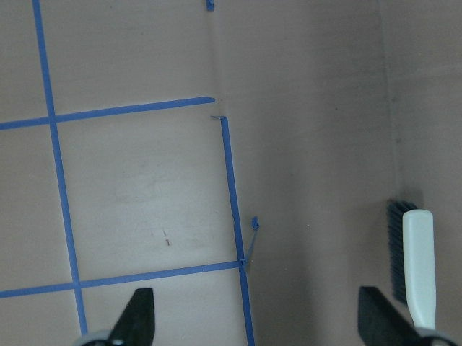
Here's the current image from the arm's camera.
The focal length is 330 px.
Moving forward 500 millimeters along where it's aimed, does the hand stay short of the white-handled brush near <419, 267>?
No
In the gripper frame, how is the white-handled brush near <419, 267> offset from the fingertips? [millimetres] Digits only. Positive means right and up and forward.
[225, -93, 264]
